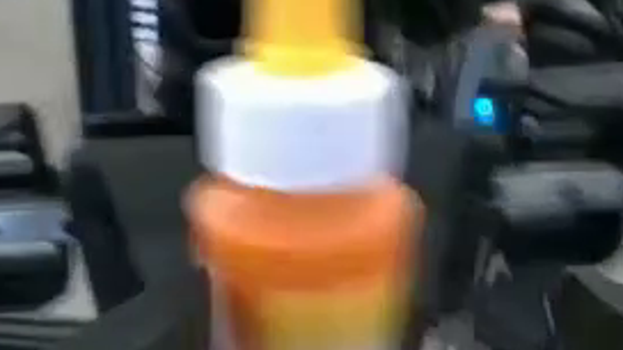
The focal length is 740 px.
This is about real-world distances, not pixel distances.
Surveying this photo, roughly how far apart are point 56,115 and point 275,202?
2.981 metres

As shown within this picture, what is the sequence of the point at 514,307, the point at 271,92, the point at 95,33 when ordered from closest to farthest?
the point at 271,92 → the point at 95,33 → the point at 514,307

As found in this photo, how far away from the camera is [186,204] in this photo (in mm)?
156

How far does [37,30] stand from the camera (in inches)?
142.45

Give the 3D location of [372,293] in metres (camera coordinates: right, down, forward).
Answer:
(0.010, 0.019, 0.119)

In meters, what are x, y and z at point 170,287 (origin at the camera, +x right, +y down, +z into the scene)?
(-0.018, 0.015, 0.098)

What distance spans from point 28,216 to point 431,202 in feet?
0.315

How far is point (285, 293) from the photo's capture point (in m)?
0.112

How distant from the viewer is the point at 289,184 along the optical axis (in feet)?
0.363

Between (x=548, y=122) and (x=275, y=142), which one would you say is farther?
(x=548, y=122)

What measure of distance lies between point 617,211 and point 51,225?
144 mm

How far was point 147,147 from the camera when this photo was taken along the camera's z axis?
158mm

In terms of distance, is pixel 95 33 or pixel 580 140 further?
pixel 95 33

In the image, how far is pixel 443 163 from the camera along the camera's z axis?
0.528 ft

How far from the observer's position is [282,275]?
111 mm

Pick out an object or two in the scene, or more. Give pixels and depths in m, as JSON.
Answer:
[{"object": "bottle", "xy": [301, 273], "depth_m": 0.111}]

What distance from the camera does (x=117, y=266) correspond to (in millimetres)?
166
